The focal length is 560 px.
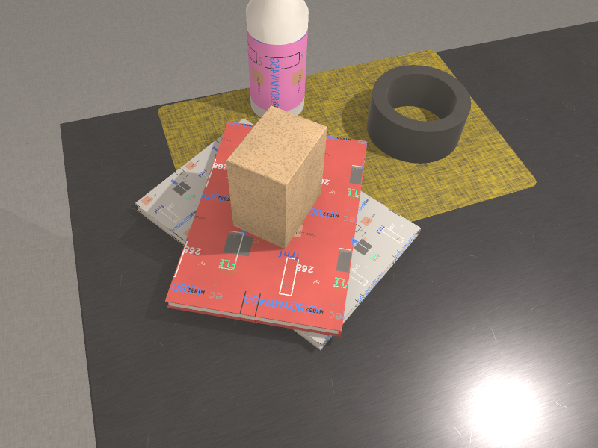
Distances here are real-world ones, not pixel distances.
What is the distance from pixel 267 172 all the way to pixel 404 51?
1679 mm

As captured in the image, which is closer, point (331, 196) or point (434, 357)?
point (434, 357)

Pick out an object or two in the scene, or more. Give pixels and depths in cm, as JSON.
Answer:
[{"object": "book", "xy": [265, 269], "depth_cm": 50.2}, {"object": "box", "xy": [276, 175], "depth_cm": 44.5}]

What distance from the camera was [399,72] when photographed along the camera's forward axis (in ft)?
2.06

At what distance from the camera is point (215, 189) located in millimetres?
554

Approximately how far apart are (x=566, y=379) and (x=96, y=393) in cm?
39.3

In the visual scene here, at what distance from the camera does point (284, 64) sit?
0.58 metres

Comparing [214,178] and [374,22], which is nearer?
[214,178]

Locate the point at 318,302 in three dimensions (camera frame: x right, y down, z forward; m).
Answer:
(0.016, 0.067, 0.484)

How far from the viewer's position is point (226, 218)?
533mm

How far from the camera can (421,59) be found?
2.361 ft

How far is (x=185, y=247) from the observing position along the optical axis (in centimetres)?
51.3

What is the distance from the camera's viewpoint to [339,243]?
1.707 ft

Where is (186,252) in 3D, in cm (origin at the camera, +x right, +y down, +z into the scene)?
(-10.2, 2.6, 50.9)

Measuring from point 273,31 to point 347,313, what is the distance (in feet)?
0.92

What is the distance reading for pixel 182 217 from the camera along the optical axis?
0.55 meters

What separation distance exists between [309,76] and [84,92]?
4.380ft

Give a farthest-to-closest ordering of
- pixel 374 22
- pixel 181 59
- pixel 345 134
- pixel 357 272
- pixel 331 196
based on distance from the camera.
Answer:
pixel 374 22, pixel 181 59, pixel 345 134, pixel 331 196, pixel 357 272
